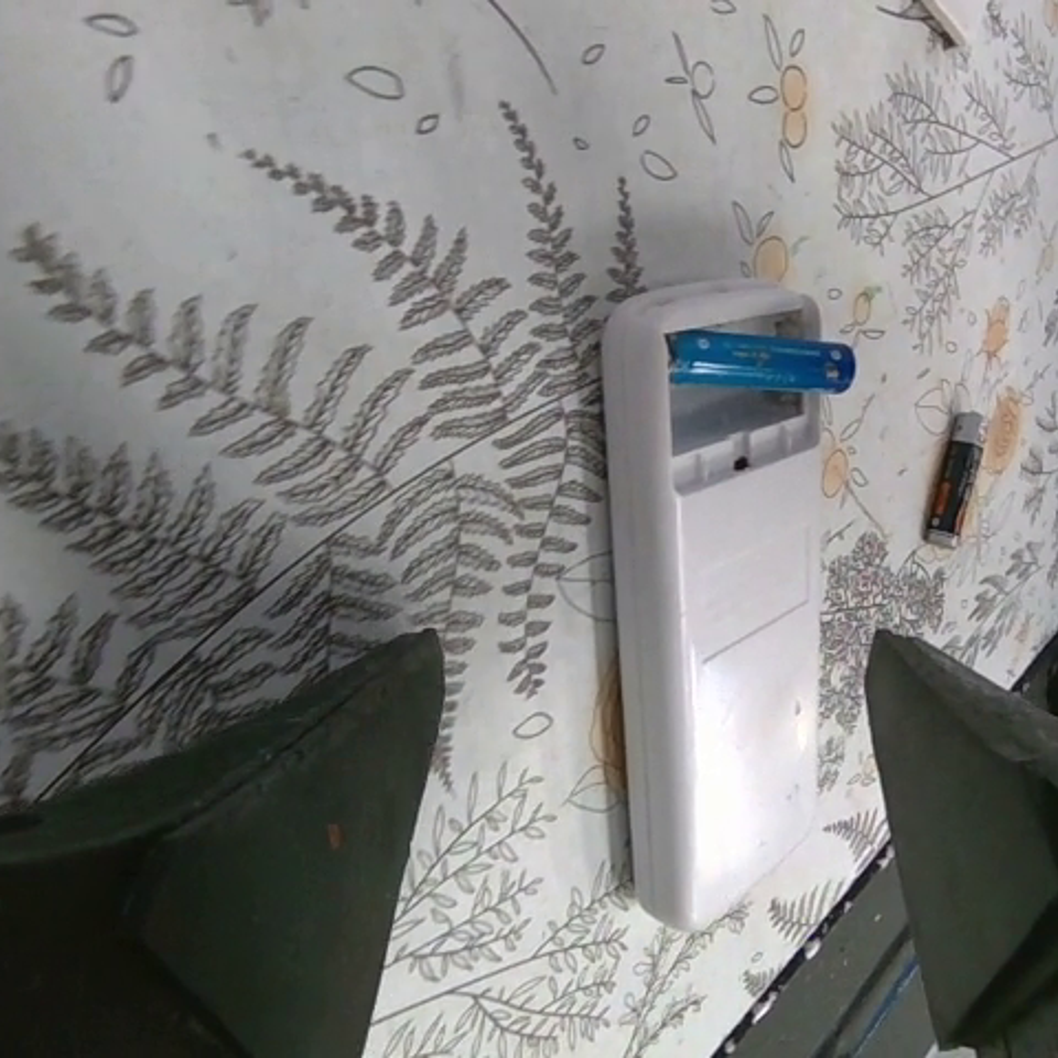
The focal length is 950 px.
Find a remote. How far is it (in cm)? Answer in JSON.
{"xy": [750, 640], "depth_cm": 19.4}
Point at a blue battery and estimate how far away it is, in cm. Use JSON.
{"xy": [763, 364], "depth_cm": 17.9}
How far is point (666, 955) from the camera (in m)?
0.23
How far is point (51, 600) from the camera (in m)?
0.11
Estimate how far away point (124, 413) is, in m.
0.11
